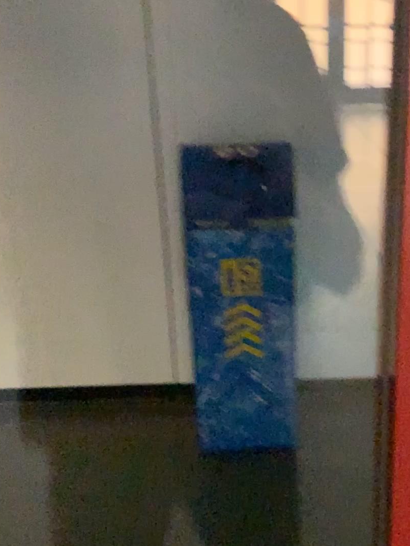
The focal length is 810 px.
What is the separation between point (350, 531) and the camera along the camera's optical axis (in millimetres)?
2455

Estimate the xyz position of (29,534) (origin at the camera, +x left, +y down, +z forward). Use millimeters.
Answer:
(548, 820, 2532)

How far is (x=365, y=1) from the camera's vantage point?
287 cm

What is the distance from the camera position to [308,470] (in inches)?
110

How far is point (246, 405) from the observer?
3.66 ft

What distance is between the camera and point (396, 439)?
0.42 meters

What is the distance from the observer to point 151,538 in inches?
97.5

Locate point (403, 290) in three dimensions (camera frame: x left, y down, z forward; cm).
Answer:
(-10, 1, 39)

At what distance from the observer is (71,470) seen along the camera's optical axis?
287 centimetres

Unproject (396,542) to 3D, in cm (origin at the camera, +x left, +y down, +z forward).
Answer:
(-10, 15, 43)

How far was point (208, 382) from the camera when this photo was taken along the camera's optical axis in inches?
43.4

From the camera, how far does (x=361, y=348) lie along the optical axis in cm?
323
